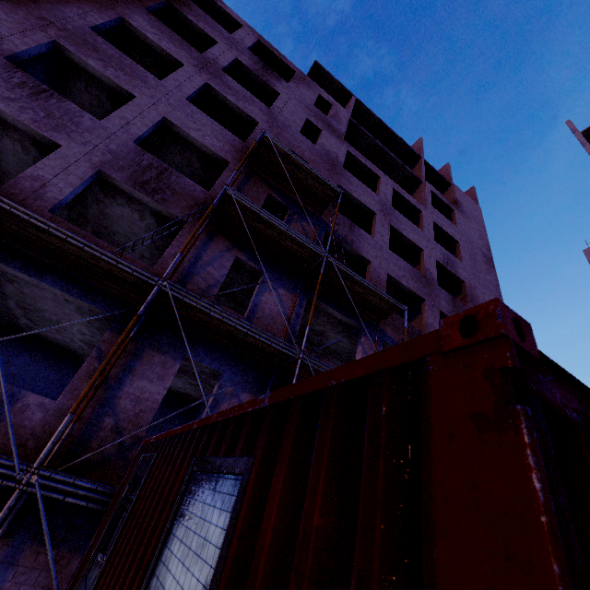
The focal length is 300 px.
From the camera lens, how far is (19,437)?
580 cm

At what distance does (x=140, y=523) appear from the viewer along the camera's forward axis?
8.39 feet

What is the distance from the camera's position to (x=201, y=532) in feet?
4.89

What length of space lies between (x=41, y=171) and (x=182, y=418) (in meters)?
11.6

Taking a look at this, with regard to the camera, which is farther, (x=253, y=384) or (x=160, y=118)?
(x=160, y=118)

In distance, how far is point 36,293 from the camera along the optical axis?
8859mm

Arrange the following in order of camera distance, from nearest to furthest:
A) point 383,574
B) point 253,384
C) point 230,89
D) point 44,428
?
point 383,574 < point 44,428 < point 253,384 < point 230,89

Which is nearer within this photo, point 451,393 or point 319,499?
point 451,393

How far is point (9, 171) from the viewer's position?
426 inches

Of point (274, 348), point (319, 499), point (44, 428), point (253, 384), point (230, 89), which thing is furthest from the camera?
point (230, 89)

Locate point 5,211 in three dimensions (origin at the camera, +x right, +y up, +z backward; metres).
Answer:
(-6.09, 1.76, -6.21)

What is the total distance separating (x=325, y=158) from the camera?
16812mm

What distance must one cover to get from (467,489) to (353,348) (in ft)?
48.5

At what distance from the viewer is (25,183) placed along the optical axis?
25.6 ft

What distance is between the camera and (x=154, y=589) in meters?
1.63

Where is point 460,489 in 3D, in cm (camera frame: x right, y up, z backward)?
(33, -39, -58)

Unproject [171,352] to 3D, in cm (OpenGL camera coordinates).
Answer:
(-333, -156, -797)

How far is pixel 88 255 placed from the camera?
6789 mm

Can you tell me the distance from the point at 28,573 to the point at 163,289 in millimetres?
5586

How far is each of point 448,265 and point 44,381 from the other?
2251cm

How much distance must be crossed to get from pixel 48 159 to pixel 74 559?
9.69 m

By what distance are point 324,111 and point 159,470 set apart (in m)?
24.1

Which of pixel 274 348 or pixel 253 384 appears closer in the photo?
pixel 274 348
